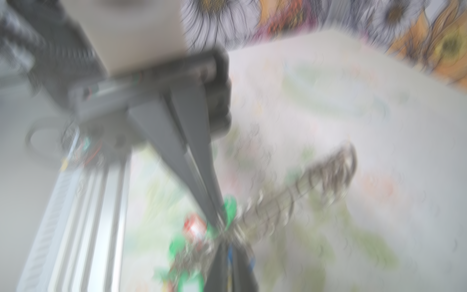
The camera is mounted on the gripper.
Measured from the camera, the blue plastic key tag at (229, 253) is 7.7 cm away.
